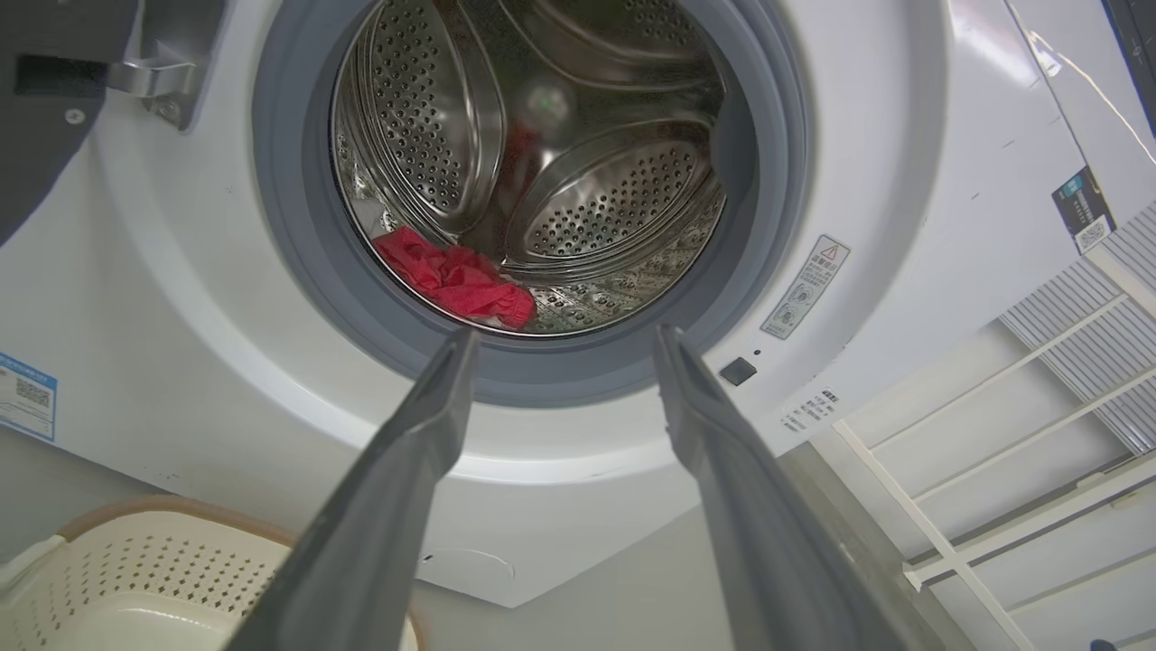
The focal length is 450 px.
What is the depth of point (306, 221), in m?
0.290
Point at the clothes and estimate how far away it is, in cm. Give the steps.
Location: (451, 279)
Endpoints: (380, 236), (531, 319)
Span in pixels = sqrt((531 - 380)^2 + (319 - 236)^2) = 172 px
True span: about 17.4 cm
Distance = focal length * true span / span in pixels = 450 * 17.4 / 172 = 45.5 cm
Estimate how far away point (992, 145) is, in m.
0.244
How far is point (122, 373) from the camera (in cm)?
33.6
